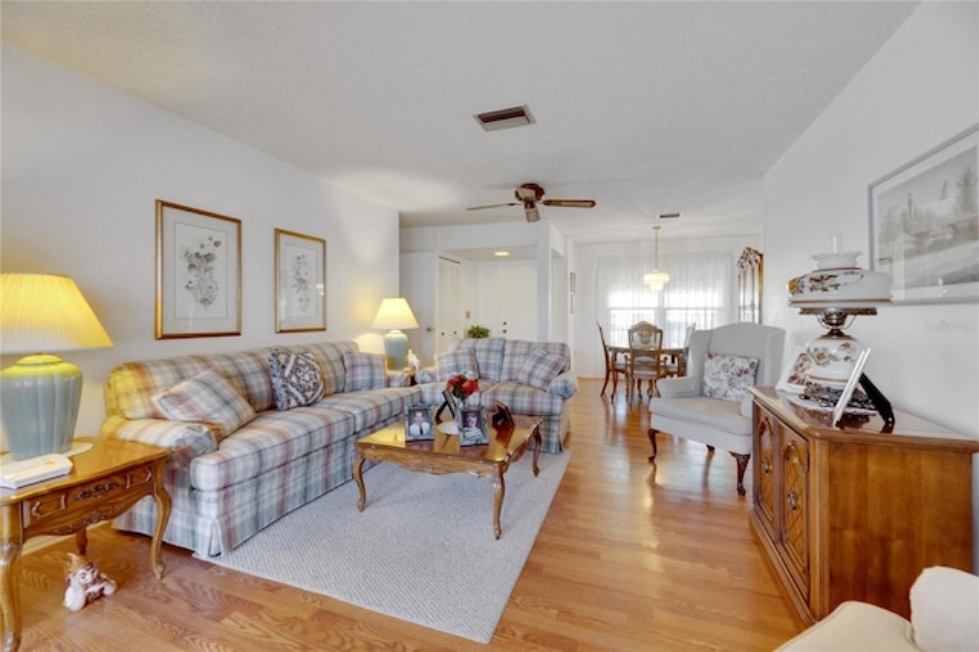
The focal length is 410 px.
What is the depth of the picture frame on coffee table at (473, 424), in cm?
239.8
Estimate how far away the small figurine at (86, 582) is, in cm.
169.2
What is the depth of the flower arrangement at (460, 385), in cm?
252.7
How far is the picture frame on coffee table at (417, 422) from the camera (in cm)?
244.3
